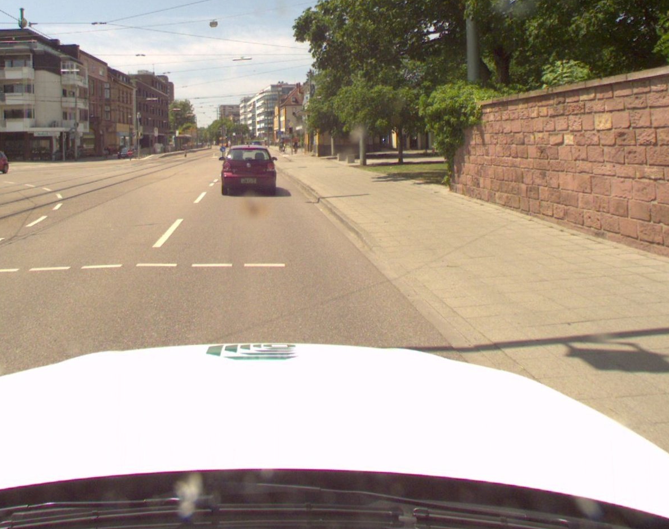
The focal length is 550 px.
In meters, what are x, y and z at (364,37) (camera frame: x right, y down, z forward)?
(0.85, -6.32, 15.00)

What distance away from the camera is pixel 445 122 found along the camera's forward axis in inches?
505

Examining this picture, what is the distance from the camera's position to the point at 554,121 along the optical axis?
8.85 meters

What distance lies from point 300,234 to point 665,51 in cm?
560

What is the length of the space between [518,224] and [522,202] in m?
1.03

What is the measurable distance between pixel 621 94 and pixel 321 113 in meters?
35.8

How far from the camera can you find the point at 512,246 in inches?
309

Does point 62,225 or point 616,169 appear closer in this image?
point 616,169

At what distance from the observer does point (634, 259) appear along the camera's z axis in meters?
6.98

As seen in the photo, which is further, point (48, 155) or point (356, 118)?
point (48, 155)

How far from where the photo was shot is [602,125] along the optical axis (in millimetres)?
7729

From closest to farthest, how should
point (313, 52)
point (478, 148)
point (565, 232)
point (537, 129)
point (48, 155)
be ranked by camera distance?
point (565, 232)
point (537, 129)
point (478, 148)
point (313, 52)
point (48, 155)

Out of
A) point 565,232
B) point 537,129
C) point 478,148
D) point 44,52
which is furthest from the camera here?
point 44,52

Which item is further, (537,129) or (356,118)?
(356,118)

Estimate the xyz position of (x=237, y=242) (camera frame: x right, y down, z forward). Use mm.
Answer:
(-1517, -332, 8412)

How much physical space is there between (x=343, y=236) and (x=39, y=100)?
5809 centimetres

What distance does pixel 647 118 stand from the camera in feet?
22.8

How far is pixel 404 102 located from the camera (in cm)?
2775

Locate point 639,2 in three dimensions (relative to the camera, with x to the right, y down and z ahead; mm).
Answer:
(10605, -9126, 19754)

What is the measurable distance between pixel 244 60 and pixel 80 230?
39.2 metres

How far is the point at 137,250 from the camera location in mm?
7719

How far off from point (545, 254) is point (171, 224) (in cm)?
638

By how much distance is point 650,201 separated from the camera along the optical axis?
717 cm
